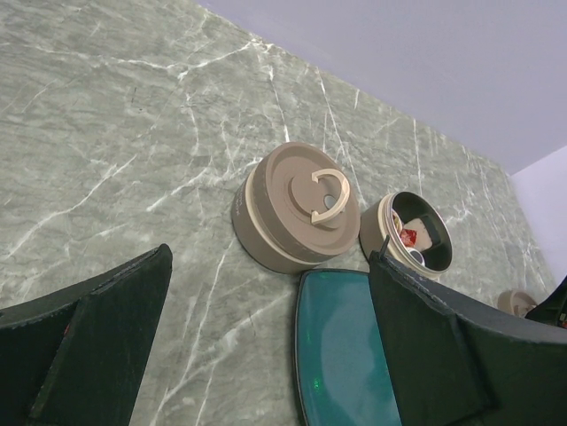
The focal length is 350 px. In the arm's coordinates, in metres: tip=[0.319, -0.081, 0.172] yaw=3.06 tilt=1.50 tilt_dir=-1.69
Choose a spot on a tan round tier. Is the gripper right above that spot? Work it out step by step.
Tan round tier: pixel (297, 209)
Where the gripper would land: (163, 340)
Error right in the picture ≈ 0.077 m
Error up in the picture ≈ 0.111 m
Picture right, in the arm's axes = (cos(yaw), sin(yaw)) = (cos(3.06), sin(3.06)) = (-0.997, 0.082)
Picture up, in the arm's axes = (-sin(yaw), cos(yaw)) = (-0.082, -0.997)
Move = error right * picture right + error up * picture up = 0.077 * (-0.997, 0.082) + 0.111 * (-0.082, -0.997) = (-0.086, -0.104) m
Target = tip + move = (0.319, -0.081) + (-0.086, -0.104) = (0.233, -0.185) m
Length of the move = sqrt((-0.086)^2 + (-0.104)^2) = 0.135 m
Lined up (within 0.02 m)? 0.135 >= 0.02, so no
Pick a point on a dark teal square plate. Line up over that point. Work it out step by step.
Dark teal square plate: pixel (341, 355)
Where the gripper would land: (163, 340)
Error right in the picture ≈ 0.161 m
Error up in the picture ≈ 0.007 m (measured in the arm's xy plane; from this camera angle, the point appears below the landing spot)
Picture right, in the arm's axes = (cos(yaw), sin(yaw)) = (cos(3.06), sin(3.06)) = (-0.997, 0.082)
Picture up, in the arm's axes = (-sin(yaw), cos(yaw)) = (-0.082, -0.997)
Move = error right * picture right + error up * picture up = 0.161 * (-0.997, 0.082) + 0.007 * (-0.082, -0.997) = (-0.161, 0.006) m
Target = tip + move = (0.319, -0.081) + (-0.161, 0.006) = (0.158, -0.075) m
Length of the move = sqrt((-0.161)^2 + 0.006^2) = 0.161 m
Lined up already (within 0.02 m)? 0.161 >= 0.02, so no
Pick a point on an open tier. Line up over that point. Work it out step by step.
Open tier: pixel (374, 232)
Where the gripper would land: (163, 340)
Error right in the picture ≈ 0.206 m
Error up in the picture ≈ 0.145 m
Picture right, in the arm's axes = (cos(yaw), sin(yaw)) = (cos(3.06), sin(3.06)) = (-0.997, 0.082)
Picture up, in the arm's axes = (-sin(yaw), cos(yaw)) = (-0.082, -0.997)
Move = error right * picture right + error up * picture up = 0.206 * (-0.997, 0.082) + 0.145 * (-0.082, -0.997) = (-0.217, -0.128) m
Target = tip + move = (0.319, -0.081) + (-0.217, -0.128) = (0.102, -0.209) m
Length of the move = sqrt((-0.217)^2 + (-0.128)^2) = 0.252 m
Lined up already (within 0.02 m)? 0.252 >= 0.02, so no
